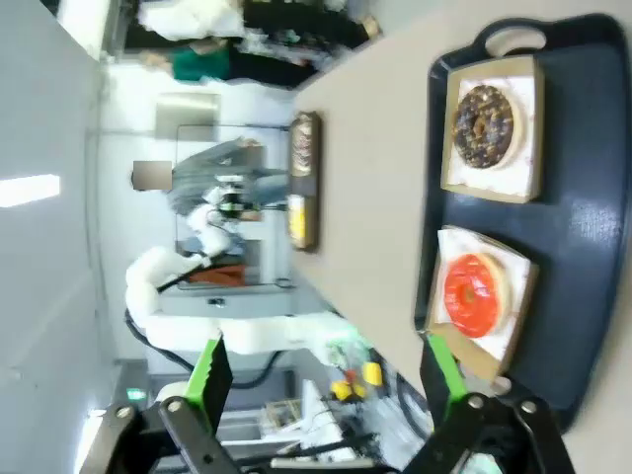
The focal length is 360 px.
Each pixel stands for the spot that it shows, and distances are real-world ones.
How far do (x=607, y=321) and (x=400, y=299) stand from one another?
1.219 ft

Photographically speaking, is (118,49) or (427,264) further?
(118,49)

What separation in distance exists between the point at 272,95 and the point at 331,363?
379.1 centimetres

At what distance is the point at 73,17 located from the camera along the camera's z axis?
2739 millimetres

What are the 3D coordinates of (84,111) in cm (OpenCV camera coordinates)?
(-258.3, -146.5, 313.2)

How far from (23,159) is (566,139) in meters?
2.994

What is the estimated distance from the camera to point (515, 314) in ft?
1.047

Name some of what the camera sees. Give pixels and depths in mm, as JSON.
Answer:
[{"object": "chocolate donut", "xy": [487, 122], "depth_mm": 325}, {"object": "glossy red donut", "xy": [474, 293], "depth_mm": 357}]

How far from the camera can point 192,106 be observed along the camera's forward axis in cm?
386.1

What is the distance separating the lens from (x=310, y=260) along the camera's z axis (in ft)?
3.391

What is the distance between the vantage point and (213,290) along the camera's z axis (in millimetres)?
4214

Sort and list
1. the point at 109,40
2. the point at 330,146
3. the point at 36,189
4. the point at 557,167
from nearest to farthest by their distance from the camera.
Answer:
the point at 557,167 < the point at 330,146 < the point at 36,189 < the point at 109,40

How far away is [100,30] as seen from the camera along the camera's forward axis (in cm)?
290.9

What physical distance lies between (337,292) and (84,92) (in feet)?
12.532

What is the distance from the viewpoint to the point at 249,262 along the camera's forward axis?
4.407 meters

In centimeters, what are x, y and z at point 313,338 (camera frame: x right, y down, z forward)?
(-2.2, 29.3, 110.3)

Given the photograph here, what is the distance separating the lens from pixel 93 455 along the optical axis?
67 mm

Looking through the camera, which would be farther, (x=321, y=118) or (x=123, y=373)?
(x=123, y=373)
